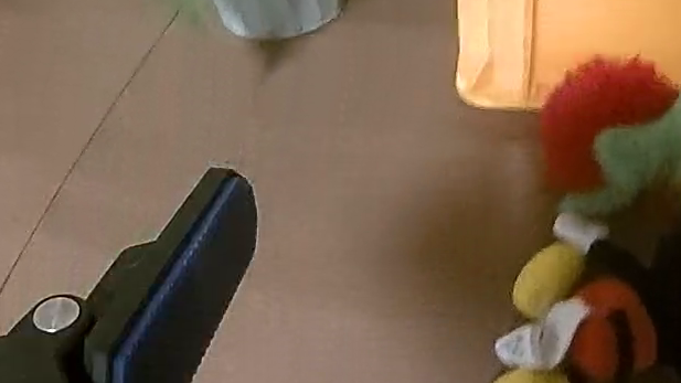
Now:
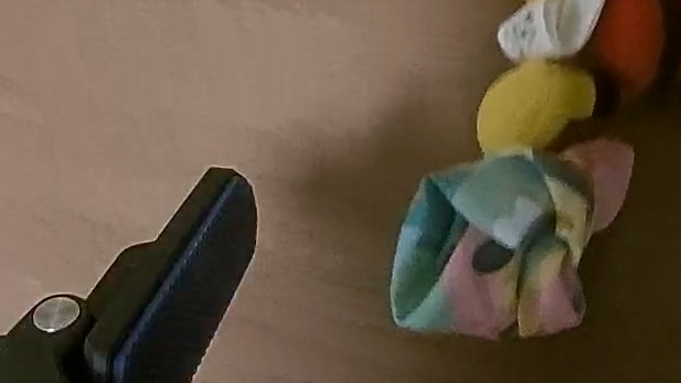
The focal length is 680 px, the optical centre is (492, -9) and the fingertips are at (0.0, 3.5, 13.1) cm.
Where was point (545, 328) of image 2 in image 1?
out of view
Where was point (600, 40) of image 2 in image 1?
[573, 355]
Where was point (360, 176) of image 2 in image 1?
out of view
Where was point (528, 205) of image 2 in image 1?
out of view
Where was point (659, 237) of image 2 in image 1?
out of view
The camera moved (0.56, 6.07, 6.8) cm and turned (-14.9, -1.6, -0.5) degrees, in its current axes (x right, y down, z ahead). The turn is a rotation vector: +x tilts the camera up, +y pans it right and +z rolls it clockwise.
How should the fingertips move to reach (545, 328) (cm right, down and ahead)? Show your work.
Match in image 1: out of view, so can't triangulate
Depth by eye ~ 14.8 cm
Right of the camera ~ 1.3 cm
Down from the camera ~ 8.1 cm
From the fingertips = (right, down, depth) - fingertips = (1.3, 8.1, 14.8) - (0.0, 3.5, 13.1) = (1.3, 4.6, 1.7) cm
Is that point where the fingertips would close? no
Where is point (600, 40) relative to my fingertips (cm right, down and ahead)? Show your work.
Match in image 1: (573, 355)
Lens distortion: too large to triangulate
Depth by eye ~ 18.7 cm
Right of the camera = (x - centre x) * depth / focal length = (600 - 492) * 18.7 / 680 = 3.0 cm
Down from the camera = (y - centre y) * depth / focal length = (40 - (-9)) * 18.7 / 680 = 1.3 cm
From the fingertips = (right, down, depth) - fingertips = (3.0, 1.3, 18.7) - (0.0, 3.5, 13.1) = (3.0, -2.2, 5.6) cm
Is that point where the fingertips would close? no
